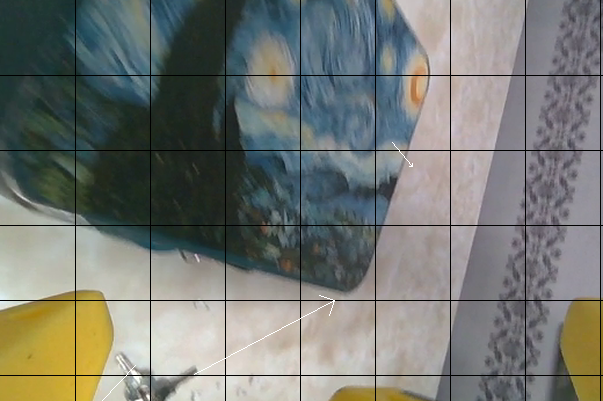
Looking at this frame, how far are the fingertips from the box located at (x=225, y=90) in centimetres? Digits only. 7.2
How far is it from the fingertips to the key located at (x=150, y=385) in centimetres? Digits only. 17.5
